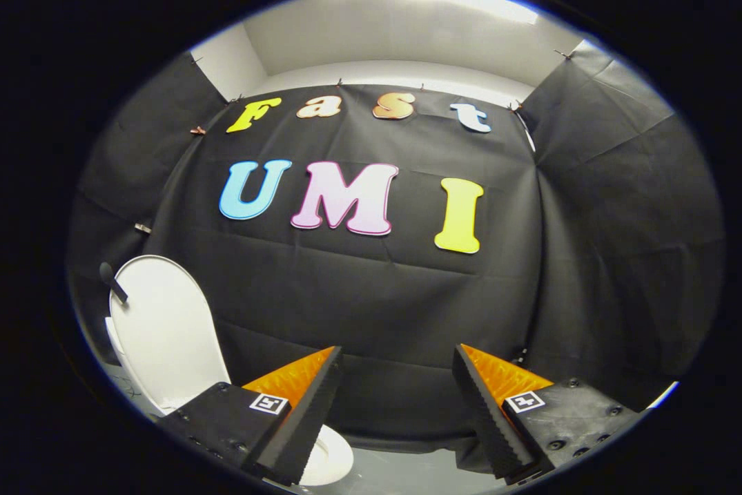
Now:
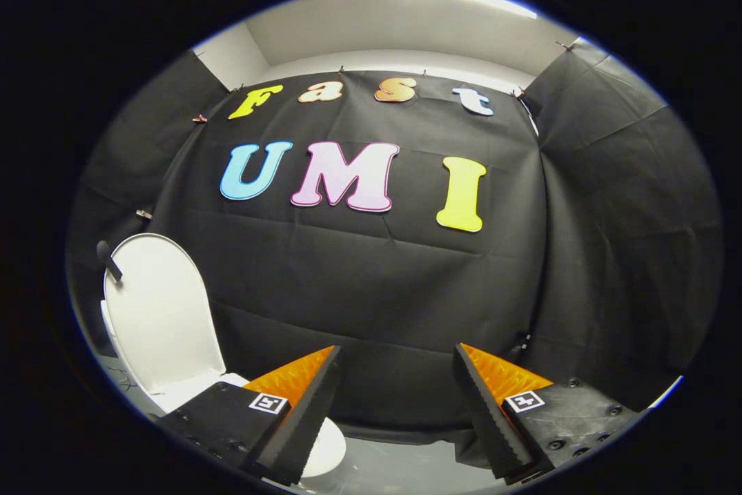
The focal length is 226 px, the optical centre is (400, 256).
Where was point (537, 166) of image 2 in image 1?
[533, 184]
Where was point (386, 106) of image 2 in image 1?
[384, 124]
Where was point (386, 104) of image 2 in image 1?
[385, 121]
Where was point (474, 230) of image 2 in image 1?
[471, 251]
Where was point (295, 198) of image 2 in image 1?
[296, 220]
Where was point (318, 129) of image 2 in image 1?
[317, 147]
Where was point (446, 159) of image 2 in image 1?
[444, 180]
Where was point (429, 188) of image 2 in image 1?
[427, 211]
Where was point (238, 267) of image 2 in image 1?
[240, 286]
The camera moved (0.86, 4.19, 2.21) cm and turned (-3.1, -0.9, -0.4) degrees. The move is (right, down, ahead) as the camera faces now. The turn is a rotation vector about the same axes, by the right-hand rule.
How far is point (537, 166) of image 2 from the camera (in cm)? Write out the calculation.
In image 1: (533, 184)
Lens distortion: too large to triangulate
Depth by eye ≈ 78.6 cm
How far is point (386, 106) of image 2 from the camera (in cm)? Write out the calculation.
In image 1: (384, 124)
Lens distortion: too large to triangulate
Depth by eye ≈ 84.0 cm
